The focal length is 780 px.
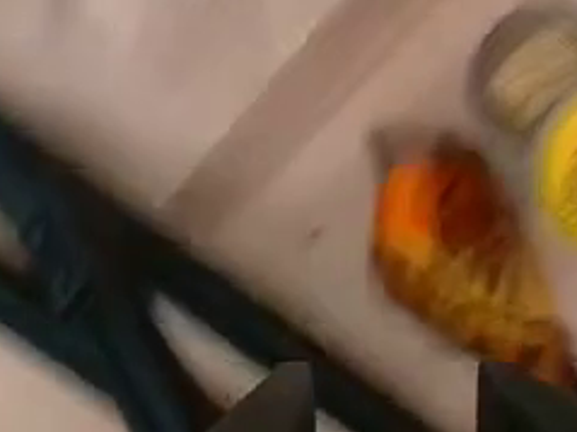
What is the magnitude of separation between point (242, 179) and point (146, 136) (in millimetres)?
40

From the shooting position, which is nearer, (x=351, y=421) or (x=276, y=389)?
(x=276, y=389)

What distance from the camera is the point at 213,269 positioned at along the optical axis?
32.2 centimetres

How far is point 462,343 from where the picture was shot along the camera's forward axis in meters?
0.21

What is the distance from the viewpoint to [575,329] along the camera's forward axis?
1.079ft

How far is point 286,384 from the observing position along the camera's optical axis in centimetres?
9.4

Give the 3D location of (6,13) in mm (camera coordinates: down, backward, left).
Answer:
(-71, -284, 100)

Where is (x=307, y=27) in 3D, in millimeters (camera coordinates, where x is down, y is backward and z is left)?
(-66, -282, -7)

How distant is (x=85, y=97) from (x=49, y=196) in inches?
1.87

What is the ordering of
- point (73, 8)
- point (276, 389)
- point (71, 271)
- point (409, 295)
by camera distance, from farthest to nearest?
point (73, 8), point (71, 271), point (409, 295), point (276, 389)

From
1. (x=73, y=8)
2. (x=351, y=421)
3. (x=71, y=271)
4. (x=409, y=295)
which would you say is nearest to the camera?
(x=409, y=295)

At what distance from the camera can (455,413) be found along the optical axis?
1.142 feet

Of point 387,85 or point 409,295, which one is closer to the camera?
point 409,295

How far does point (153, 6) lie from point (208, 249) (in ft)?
0.32

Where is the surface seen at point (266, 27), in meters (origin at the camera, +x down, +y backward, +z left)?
(-0.066, -0.283, 0.007)

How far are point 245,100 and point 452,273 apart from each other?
116mm

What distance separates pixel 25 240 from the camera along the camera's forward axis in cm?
26.4

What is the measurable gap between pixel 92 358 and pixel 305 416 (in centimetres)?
17.3

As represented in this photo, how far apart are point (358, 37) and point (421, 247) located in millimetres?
99

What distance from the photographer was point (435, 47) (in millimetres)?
283

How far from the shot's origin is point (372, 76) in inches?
11.36

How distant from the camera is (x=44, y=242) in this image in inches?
10.27

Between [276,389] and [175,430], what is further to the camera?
[175,430]
